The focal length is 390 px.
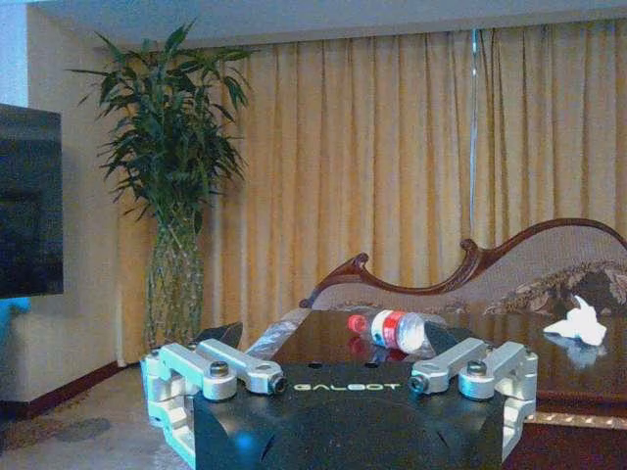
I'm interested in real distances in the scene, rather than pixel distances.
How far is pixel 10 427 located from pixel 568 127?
3685 mm

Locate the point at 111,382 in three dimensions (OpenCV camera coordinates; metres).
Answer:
(-1.387, 0.965, 2.587)

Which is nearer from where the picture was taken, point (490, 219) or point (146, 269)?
point (490, 219)

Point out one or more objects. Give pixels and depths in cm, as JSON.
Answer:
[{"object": "red cap", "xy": [357, 323], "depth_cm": 71.0}, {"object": "crumpled white tissue", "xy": [577, 324], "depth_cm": 69.4}]

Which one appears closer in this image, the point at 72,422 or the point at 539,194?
the point at 72,422

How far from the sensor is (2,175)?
1.828 meters

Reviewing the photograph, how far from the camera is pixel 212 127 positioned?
218.2 centimetres

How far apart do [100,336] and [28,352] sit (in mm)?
557

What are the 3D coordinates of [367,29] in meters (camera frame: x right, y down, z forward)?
(0.333, -1.353, 2.465)

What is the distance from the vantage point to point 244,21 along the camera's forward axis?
2315 millimetres

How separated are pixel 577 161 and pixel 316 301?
1.915m

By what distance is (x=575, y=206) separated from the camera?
2.468 meters

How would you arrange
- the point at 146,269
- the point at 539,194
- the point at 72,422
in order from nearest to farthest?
1. the point at 72,422
2. the point at 539,194
3. the point at 146,269

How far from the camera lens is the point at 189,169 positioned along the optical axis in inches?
81.33

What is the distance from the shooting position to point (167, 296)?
2.181 meters

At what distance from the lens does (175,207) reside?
2070 mm

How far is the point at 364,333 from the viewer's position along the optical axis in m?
0.679

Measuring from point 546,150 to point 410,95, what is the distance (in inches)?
37.22
